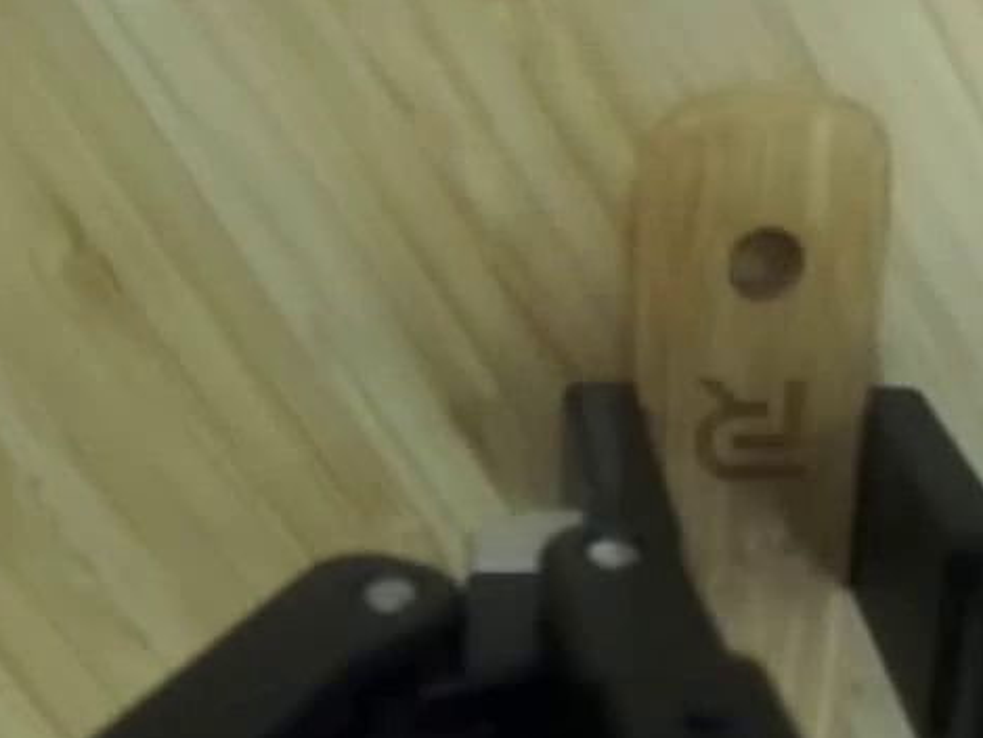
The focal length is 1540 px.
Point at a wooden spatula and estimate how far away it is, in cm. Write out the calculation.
Position in the image: (761, 170)
Edge pixels: (642, 398), (861, 418)
Size in the image = √((861 − 642)² + (418 − 398)²) = 220 px
True size ≈ 2.3 cm
Depth = focal length × true size ÷ size in the image = 1540 × 2.3 ÷ 220 = 16.1 cm
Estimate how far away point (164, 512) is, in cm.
18.2
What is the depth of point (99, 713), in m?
0.190
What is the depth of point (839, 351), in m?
0.160
